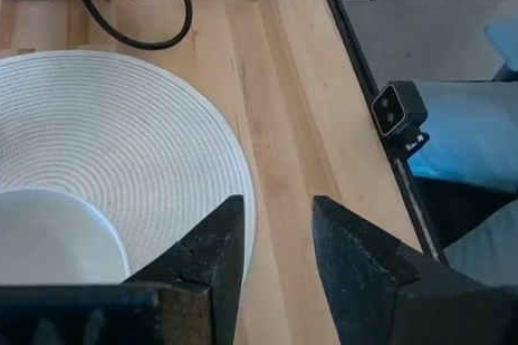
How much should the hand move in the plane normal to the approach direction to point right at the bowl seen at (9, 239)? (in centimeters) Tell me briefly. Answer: Slide 20.9 centimetres to the left and 11.9 centimetres down.
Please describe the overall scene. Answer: The view looks down past two black gripper fingers at a light wooden tabletop. A white dish rests on a pale woven mat at the left, and a dark cord curves near the top. At the right, a small black device sits at the table's edge, with blue fabric beyond it.
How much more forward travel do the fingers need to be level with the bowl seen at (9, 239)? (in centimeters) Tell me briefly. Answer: Still 15.8 centimetres.
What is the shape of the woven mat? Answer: The mat appears to be round, although part of it lies outside the view.
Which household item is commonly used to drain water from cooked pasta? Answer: A colander.
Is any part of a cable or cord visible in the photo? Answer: Yes, a dark, curved cord is visible near the top edge.
